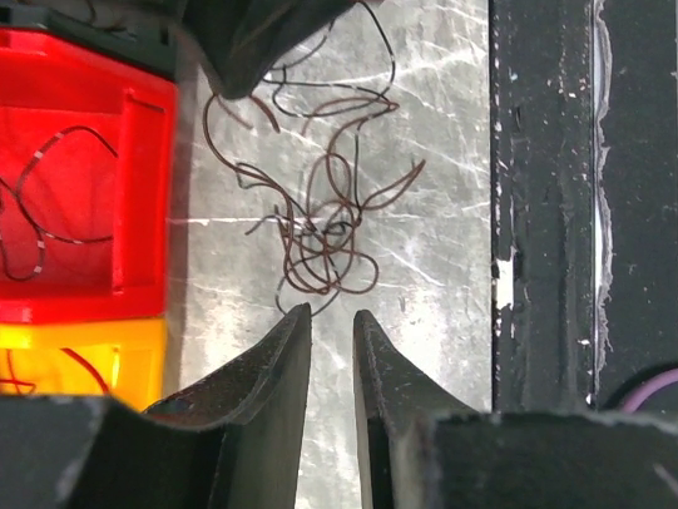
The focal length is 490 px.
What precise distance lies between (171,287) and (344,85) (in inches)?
6.10

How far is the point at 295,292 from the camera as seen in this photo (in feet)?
0.946

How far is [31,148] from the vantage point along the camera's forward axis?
27.7 centimetres

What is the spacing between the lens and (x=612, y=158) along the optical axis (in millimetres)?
295

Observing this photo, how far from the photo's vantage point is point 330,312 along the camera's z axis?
29.0 cm

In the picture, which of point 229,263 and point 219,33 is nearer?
point 219,33

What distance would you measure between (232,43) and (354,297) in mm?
159

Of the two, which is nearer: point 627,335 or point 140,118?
point 140,118

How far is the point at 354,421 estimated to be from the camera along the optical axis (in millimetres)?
290

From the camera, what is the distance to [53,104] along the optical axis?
269 mm

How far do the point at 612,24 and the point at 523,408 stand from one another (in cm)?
24.2

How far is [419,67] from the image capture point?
11.53 inches

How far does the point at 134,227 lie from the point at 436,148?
0.571 feet

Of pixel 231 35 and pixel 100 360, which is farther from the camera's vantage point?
pixel 100 360

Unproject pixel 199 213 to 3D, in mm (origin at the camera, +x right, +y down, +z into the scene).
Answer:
(-80, -23, 285)

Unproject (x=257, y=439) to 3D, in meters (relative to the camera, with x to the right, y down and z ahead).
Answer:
(-0.011, 0.024, 0.065)

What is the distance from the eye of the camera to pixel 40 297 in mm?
214

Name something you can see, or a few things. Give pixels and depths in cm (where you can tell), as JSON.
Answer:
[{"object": "cables", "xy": [328, 227]}, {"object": "red bin", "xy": [147, 208], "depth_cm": 24.6}]
